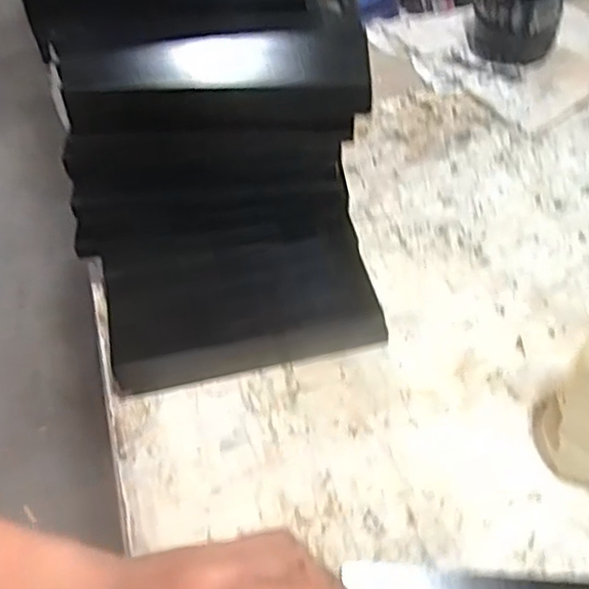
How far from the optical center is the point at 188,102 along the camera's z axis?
48.4 cm

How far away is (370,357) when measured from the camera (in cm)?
56.2

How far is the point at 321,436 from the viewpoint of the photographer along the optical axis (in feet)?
1.69

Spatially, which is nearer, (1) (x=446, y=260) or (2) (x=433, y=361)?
(2) (x=433, y=361)

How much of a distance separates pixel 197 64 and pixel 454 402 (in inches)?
12.53

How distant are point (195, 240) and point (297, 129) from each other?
133 millimetres

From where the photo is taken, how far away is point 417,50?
881 millimetres

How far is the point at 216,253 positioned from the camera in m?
0.58

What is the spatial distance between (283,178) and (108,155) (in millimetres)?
133

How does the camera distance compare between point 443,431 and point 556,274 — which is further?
point 556,274

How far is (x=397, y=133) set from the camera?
77.4 centimetres

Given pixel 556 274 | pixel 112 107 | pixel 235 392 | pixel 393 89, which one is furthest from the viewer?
pixel 393 89

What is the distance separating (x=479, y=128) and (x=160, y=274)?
0.42 meters

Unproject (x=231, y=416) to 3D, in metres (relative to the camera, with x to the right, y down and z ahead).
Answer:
(-0.049, 0.095, 0.531)

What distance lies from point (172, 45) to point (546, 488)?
420 mm

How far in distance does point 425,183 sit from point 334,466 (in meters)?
0.34

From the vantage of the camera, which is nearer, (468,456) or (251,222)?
(468,456)

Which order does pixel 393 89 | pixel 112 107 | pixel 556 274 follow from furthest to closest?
pixel 393 89, pixel 556 274, pixel 112 107

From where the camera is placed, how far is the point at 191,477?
0.50 m

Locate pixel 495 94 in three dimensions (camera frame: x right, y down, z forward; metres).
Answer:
(0.241, -0.239, 0.809)

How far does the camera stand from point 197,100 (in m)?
0.48

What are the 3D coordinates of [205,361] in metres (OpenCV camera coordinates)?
(-0.068, 0.052, 0.525)

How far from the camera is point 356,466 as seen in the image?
49.7 cm
